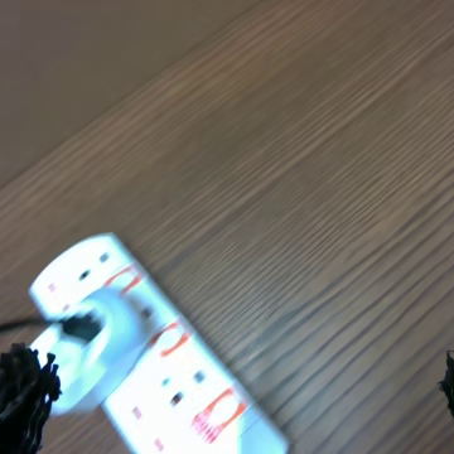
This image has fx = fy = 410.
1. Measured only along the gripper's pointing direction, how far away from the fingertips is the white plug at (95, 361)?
Roughly 10 cm
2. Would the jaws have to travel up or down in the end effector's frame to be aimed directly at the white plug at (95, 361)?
Down
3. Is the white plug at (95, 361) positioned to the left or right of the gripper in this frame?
Left
